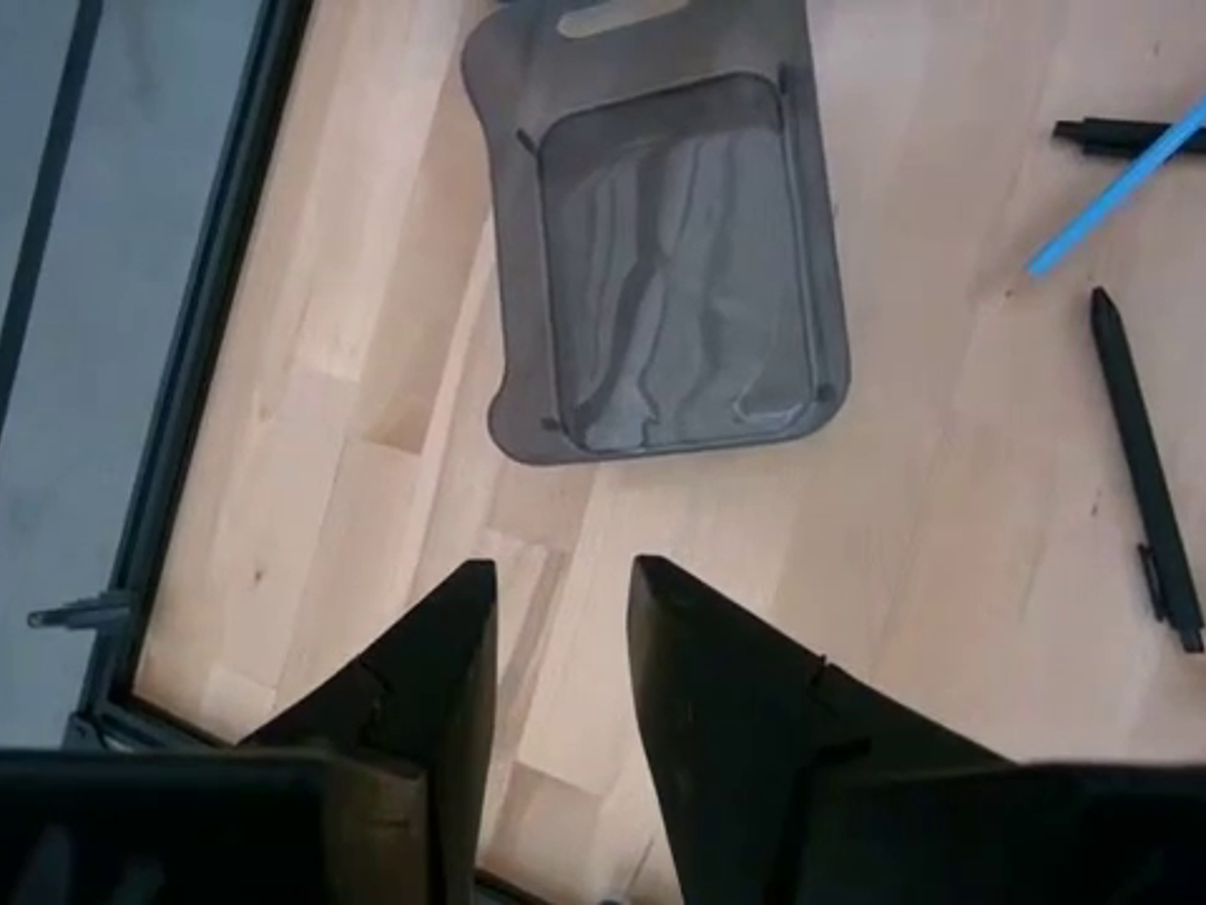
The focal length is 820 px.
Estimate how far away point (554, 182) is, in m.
0.42
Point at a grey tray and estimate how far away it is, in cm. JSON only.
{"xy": [667, 252], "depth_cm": 39.5}
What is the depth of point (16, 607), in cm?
175.6
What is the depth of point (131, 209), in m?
1.70
